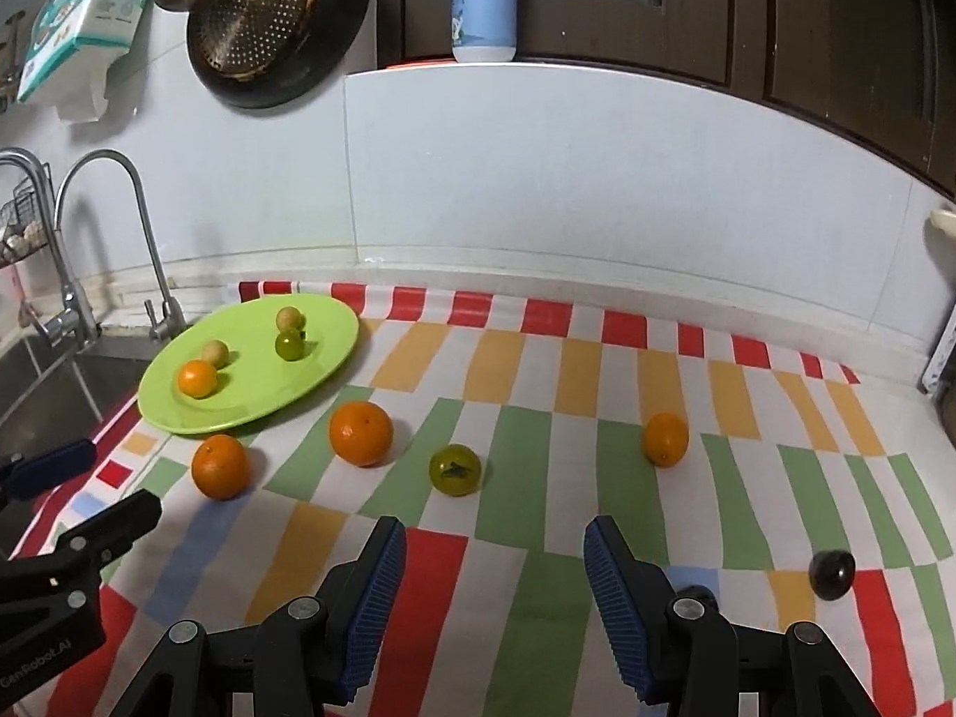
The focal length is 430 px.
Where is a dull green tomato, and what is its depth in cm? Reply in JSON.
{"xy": [456, 470], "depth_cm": 23.2}
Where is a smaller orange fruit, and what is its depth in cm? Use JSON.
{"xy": [665, 439], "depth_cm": 25.2}
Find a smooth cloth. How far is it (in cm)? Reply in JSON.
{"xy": [531, 601], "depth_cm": 19.3}
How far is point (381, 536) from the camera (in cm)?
10.3
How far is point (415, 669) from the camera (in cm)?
16.4
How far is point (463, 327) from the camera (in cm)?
39.7
